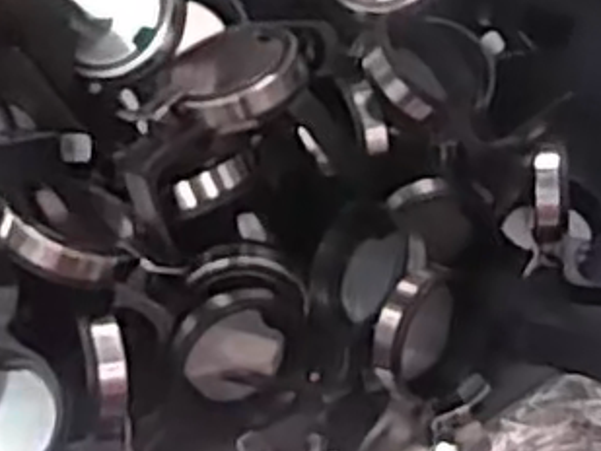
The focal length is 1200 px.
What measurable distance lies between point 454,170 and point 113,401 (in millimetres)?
229

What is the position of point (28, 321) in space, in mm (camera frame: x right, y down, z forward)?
(-128, 47, 597)

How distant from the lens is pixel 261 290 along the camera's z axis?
2.105 ft

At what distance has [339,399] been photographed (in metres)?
0.626

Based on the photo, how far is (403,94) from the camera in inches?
26.18

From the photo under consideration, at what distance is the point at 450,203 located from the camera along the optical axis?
0.688 m

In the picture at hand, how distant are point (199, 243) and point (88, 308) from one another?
6.7 cm

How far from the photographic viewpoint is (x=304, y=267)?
649mm

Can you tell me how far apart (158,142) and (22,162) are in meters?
0.069

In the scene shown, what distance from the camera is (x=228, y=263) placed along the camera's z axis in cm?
63.8

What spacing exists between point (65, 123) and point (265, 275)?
126mm

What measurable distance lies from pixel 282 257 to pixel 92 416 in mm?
131

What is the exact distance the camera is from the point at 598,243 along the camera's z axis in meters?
0.695

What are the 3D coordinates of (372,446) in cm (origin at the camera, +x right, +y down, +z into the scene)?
(3.8, 11.6, 62.6)

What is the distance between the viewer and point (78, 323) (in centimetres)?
59.1

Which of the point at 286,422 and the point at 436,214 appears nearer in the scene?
the point at 286,422

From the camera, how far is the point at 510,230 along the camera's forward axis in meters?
0.727

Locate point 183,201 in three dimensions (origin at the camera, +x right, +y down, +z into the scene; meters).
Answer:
(-0.058, -0.012, 0.623)

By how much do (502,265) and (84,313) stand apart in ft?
0.771
